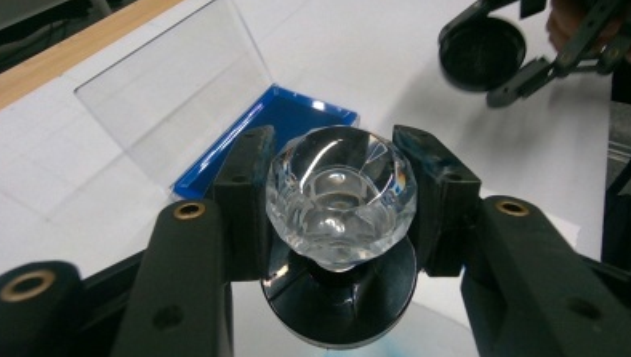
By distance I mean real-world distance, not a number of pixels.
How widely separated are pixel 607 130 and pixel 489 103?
0.14 metres

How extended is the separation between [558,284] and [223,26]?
0.28m

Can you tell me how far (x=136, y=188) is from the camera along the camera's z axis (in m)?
0.27

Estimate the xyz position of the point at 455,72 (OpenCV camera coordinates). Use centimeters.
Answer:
(9.4, -7.1, 23.2)

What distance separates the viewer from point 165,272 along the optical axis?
6.0 centimetres

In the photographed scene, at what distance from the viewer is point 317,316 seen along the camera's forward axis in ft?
0.34

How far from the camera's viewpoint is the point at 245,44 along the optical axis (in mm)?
290

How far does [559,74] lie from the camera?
220 mm

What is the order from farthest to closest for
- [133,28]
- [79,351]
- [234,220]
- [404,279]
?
[133,28] > [404,279] > [234,220] > [79,351]

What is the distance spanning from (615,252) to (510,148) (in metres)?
0.13

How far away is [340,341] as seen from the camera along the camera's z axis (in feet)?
0.34

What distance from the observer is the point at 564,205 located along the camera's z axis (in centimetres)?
24.7

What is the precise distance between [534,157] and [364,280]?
23.5 centimetres

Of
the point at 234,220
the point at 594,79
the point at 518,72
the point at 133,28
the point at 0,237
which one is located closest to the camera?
the point at 234,220

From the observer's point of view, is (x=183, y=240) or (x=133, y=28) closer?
(x=183, y=240)

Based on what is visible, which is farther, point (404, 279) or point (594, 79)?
point (594, 79)

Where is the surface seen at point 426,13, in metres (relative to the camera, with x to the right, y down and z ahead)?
(0.136, -0.201, 0.421)

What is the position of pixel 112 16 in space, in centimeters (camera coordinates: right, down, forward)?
(-27.6, -22.0, 47.0)

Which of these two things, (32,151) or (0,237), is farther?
(32,151)

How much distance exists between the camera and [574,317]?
0.167 feet

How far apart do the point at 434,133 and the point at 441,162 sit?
219 mm

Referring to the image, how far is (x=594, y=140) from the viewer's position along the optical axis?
285 millimetres

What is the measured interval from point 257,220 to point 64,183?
26.2cm
